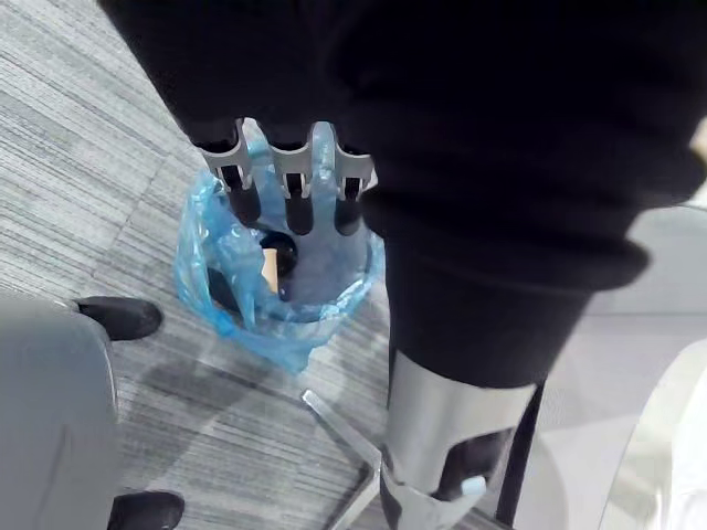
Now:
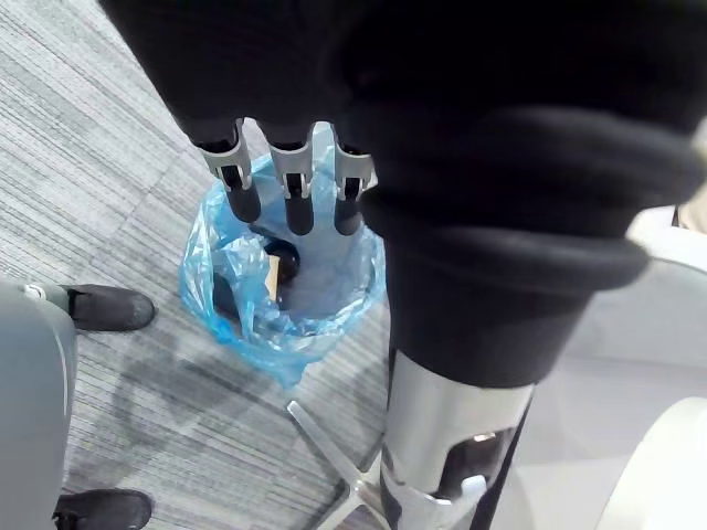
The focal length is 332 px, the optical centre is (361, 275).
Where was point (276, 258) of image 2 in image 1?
[273, 251]
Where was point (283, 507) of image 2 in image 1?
[310, 494]
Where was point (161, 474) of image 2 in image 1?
[187, 473]
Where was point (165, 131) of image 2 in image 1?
[148, 137]
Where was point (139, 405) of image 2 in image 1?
[158, 409]
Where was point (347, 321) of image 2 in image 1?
[349, 304]
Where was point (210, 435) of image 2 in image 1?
[230, 432]
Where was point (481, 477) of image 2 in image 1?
on the gripper
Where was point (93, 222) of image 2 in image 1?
[89, 235]
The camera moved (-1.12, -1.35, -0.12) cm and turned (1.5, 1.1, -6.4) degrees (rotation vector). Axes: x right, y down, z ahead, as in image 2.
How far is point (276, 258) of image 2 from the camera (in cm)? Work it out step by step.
In image 1: (273, 251)
Lens distortion: small
Corrected for the turn = (273, 251) rotated by (-1.5, -1.1, 6.4) degrees = (269, 250)
Shift in y = 250 − 258 = -8 px, too small to triangulate
Depth ≈ 60.0 cm
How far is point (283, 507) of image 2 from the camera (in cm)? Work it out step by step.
In image 1: (310, 494)
Lens distortion: small
Corrected for the turn = (310, 494) rotated by (-1.5, -1.1, 6.4) degrees = (277, 500)
Shift in y = 500 − 507 = -7 px, too small to triangulate
Depth ≈ 63.9 cm
